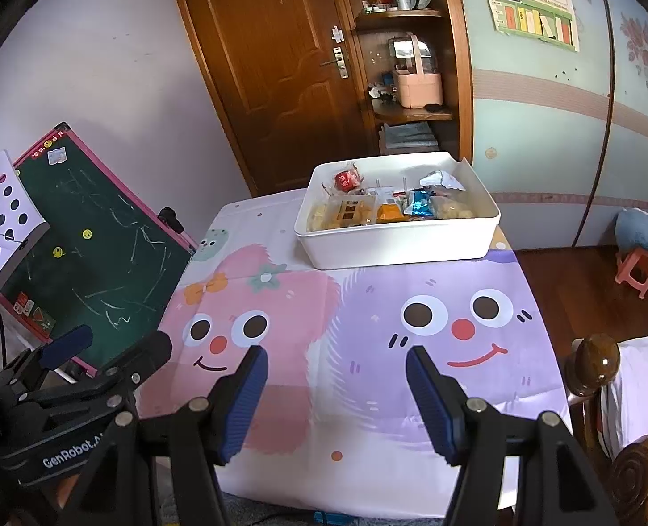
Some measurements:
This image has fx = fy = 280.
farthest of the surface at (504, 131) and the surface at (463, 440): The surface at (504, 131)
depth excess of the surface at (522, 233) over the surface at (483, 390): 33.2 in
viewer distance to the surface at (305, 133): 60.8 in
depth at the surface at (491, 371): 10.6 in
